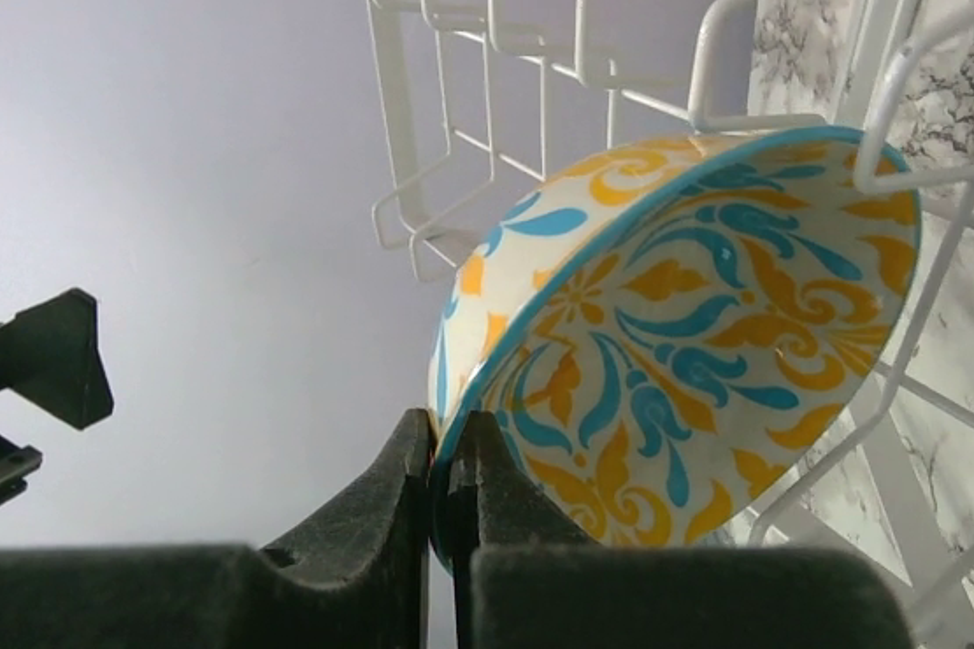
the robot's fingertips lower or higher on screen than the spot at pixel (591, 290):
lower
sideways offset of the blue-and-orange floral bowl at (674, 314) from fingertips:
right 6 centimeters
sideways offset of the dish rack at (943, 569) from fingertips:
right 15 centimeters
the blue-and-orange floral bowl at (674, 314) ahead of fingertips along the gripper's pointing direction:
4 centimeters
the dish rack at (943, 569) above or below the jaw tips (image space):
below
